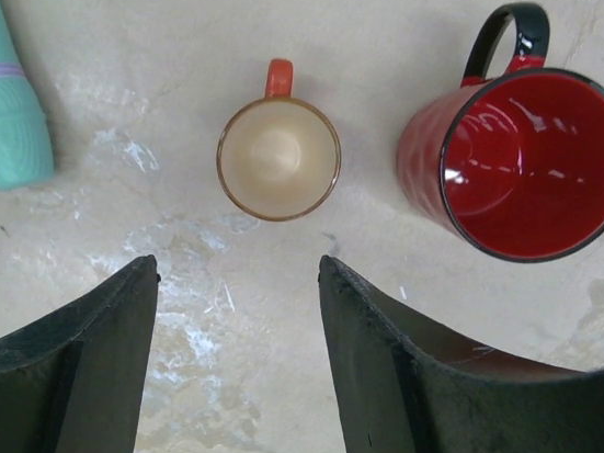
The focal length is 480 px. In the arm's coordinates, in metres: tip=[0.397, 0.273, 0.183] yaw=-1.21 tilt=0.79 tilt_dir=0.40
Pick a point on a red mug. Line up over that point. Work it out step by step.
Red mug: pixel (524, 159)
Spot straight below the gripper: (247, 243)
Gap right in the image ≈ 0.167 m
Gap up in the image ≈ 0.052 m
Image right, in the arm's axes = (cos(yaw), sin(yaw)) = (cos(-1.21), sin(-1.21)) = (0.353, -0.936)
Image up, in the arm's axes = (-sin(yaw), cos(yaw)) = (0.936, 0.353)
Move = gap right · image right + gap up · image up = 0.167 · (0.353, -0.936) + 0.052 · (0.936, 0.353) = (0.108, -0.138) m
Target = tip + move = (0.397, 0.273) + (0.108, -0.138) = (0.505, 0.135) m
Distance to move = √(0.108² + (-0.138)²) = 0.175 m
Lined up before the move (within 0.02 m)? 0.175 ≥ 0.02, so no
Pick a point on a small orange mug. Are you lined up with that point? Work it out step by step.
Small orange mug: pixel (278, 157)
Spot straight below the gripper: (247, 243)
Gap right in the image ≈ 0.019 m
Gap up in the image ≈ 0.054 m
Image right, in the arm's axes = (cos(yaw), sin(yaw)) = (cos(-1.21), sin(-1.21)) = (0.353, -0.936)
Image up, in the arm's axes = (-sin(yaw), cos(yaw)) = (0.936, 0.353)
Move = gap right · image right + gap up · image up = 0.019 · (0.353, -0.936) + 0.054 · (0.936, 0.353) = (0.057, 0.001) m
Target = tip + move = (0.397, 0.273) + (0.057, 0.001) = (0.454, 0.274) m
Distance to move = √(0.057² + 0.001²) = 0.057 m
Lined up (within 0.02 m)? 0.057 ≥ 0.02, so no
